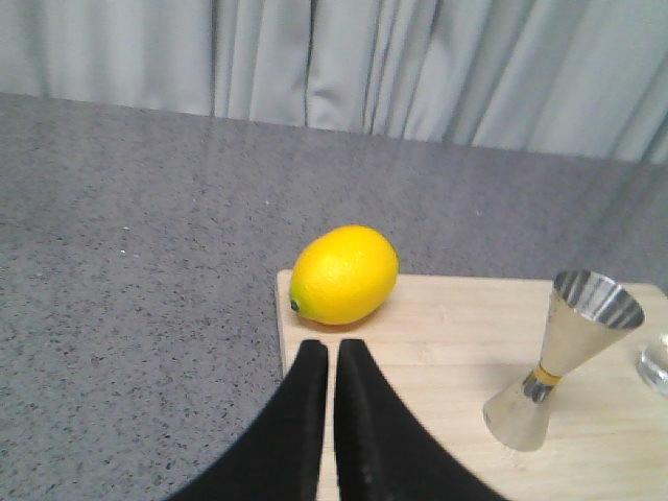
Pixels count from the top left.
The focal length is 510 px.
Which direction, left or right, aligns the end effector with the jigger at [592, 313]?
Right

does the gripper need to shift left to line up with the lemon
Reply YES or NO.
NO

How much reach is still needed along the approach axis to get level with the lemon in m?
Approximately 0.214 meters

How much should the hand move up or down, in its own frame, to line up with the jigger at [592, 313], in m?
Down 0.073 meters

